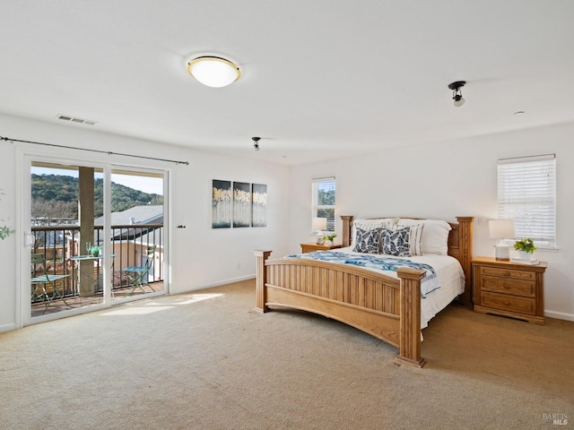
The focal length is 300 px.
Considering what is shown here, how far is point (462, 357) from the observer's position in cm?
258

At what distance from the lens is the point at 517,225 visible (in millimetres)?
3830

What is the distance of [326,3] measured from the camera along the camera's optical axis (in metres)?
1.51

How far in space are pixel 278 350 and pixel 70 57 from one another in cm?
276

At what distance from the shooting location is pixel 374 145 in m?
4.59

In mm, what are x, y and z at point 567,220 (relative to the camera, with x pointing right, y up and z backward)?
(3240, -67, -3486)

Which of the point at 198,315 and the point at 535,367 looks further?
the point at 198,315

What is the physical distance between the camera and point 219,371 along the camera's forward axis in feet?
7.76

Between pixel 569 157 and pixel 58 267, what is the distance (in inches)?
248

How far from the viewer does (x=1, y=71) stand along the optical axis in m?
2.20

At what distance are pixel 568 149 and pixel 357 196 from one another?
9.06ft

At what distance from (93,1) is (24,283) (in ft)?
10.7

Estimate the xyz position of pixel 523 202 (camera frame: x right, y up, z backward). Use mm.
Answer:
(2960, 152, -3777)

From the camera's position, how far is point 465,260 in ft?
13.3

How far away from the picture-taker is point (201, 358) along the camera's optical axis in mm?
2574

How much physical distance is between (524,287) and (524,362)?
124 cm

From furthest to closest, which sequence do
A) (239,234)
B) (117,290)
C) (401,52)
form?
(239,234)
(117,290)
(401,52)

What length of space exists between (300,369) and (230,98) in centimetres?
241

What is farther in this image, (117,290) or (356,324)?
(117,290)

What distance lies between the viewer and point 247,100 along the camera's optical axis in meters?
2.82

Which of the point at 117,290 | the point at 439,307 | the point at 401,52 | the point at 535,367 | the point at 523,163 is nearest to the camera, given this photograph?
the point at 401,52

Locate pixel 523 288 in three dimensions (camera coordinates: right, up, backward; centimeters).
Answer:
(267, -83, -341)

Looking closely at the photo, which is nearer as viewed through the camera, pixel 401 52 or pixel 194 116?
pixel 401 52
